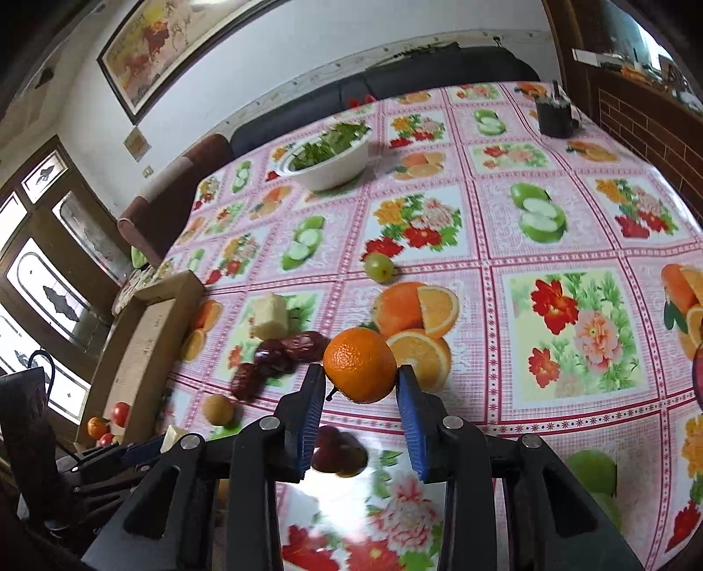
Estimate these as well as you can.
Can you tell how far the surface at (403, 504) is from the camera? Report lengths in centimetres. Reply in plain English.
The surface at (403, 504) has a depth from the camera of 11.4 cm.
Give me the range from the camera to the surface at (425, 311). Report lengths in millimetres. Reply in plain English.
The surface at (425, 311) is at a depth of 186 mm.
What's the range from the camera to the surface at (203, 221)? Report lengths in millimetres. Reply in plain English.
The range from the camera to the surface at (203, 221) is 509 mm.
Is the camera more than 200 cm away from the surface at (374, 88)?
No
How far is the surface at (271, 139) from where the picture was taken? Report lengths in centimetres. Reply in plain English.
The z-distance from the camera to the surface at (271, 139) is 133.0 cm.
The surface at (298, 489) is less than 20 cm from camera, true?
Yes
